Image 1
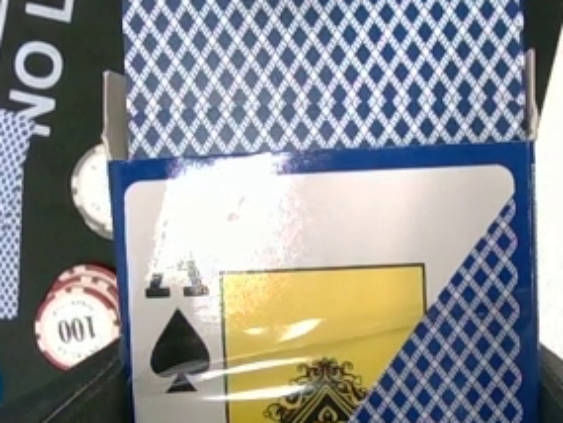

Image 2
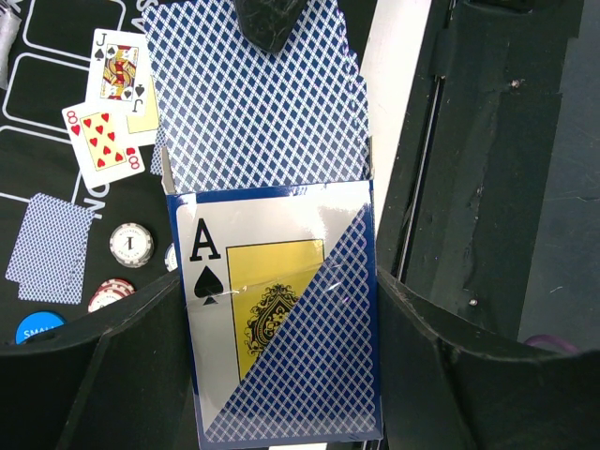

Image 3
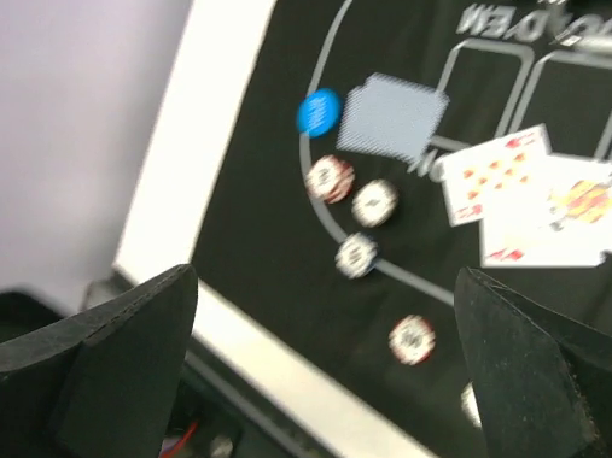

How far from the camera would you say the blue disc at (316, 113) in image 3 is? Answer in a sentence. It's about 50.9cm away.
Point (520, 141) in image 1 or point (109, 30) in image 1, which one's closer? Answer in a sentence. I'd say point (520, 141) in image 1.
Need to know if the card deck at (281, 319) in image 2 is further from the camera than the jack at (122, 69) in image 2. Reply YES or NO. NO
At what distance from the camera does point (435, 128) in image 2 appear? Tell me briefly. Depth: 39.8cm.
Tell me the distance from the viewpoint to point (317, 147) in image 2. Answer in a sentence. The camera is 12.0cm from point (317, 147) in image 2.
